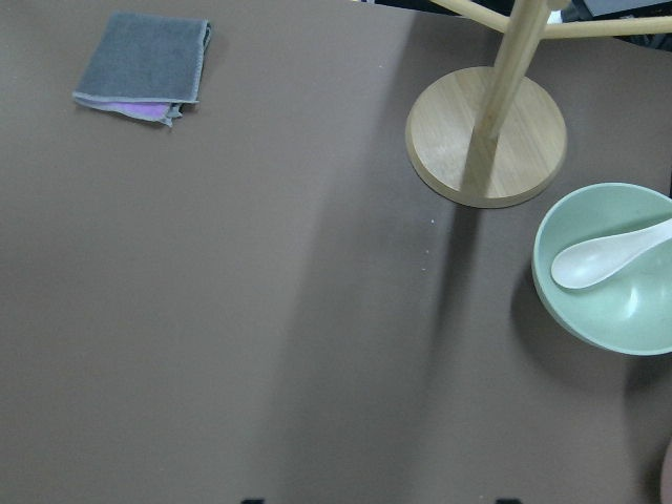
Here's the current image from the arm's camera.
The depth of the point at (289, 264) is 444 mm.
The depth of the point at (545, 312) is 413 mm.
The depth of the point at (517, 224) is 441 mm.
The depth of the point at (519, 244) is 434 mm.
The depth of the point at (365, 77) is 505 mm.
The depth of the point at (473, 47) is 507 mm.
